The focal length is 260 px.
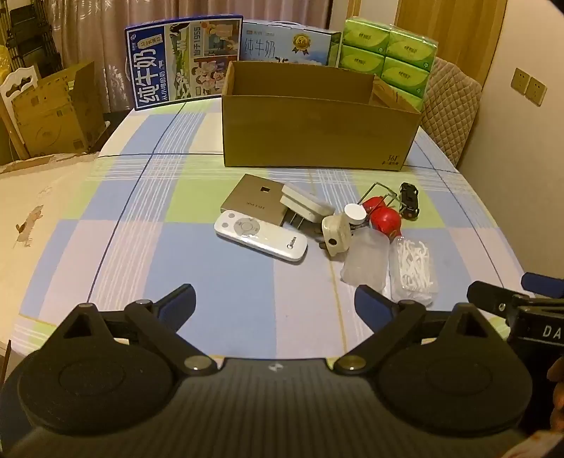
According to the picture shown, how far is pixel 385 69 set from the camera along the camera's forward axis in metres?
0.589

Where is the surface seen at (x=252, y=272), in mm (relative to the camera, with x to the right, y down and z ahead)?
(-27, 56, 298)

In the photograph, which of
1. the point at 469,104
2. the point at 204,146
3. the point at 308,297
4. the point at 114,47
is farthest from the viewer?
the point at 114,47

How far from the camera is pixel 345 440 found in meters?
0.035

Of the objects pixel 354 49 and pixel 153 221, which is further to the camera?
pixel 354 49

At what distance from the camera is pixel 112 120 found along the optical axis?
140.5 cm

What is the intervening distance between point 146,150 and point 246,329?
387mm

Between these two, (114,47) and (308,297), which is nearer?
(308,297)

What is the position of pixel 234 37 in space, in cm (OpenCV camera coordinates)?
(-9.9, -44.7, 51.2)

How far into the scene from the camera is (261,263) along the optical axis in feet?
1.012

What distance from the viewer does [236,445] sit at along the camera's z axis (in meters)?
0.035

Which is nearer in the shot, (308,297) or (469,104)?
(308,297)

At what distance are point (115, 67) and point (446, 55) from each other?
1826 millimetres

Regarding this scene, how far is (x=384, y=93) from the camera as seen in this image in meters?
0.481

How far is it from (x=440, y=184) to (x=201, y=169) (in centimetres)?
46.5

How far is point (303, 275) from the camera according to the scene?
0.301 metres

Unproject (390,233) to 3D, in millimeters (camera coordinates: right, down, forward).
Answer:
(150, 13, 319)

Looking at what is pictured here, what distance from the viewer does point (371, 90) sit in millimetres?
535

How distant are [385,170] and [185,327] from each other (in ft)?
1.411

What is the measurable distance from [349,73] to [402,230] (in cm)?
37.4

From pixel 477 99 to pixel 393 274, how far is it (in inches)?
37.69

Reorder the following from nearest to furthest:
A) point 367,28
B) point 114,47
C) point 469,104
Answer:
1. point 367,28
2. point 469,104
3. point 114,47

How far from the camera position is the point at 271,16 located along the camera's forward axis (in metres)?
1.168
